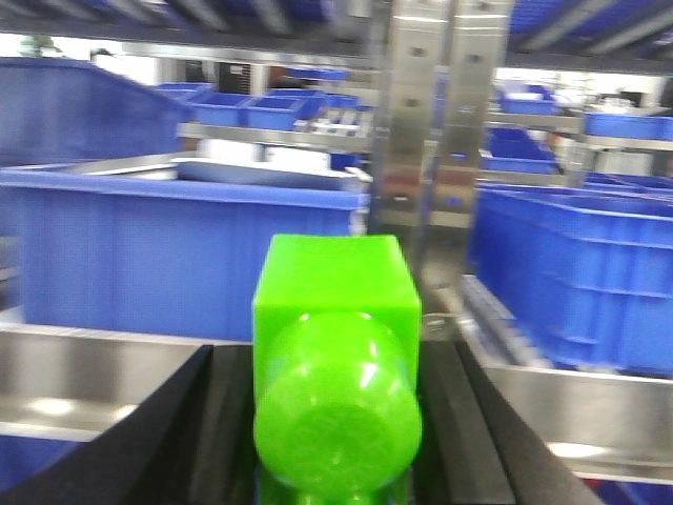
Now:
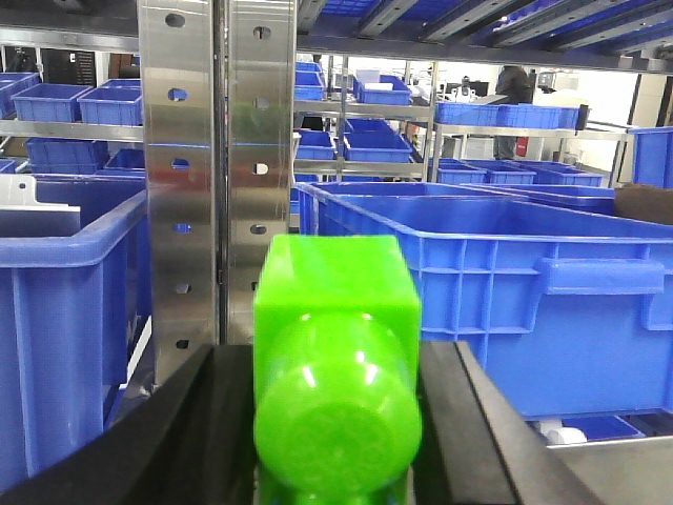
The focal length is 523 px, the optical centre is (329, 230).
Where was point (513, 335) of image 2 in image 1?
[658, 298]
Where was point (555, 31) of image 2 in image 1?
out of view
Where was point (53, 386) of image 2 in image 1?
hidden
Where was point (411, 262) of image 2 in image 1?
[571, 231]
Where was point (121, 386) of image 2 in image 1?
hidden
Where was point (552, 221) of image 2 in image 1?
out of view
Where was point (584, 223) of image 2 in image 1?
out of view
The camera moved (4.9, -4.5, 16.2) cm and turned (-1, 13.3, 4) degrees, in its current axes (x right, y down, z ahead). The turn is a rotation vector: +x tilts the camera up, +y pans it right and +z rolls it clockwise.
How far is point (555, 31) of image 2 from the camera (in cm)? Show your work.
In image 1: out of view, so can't triangulate
Estimated depth: about 116.5 cm
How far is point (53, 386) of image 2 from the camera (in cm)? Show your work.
In image 1: hidden, so can't triangulate
Estimated depth: about 31.6 cm
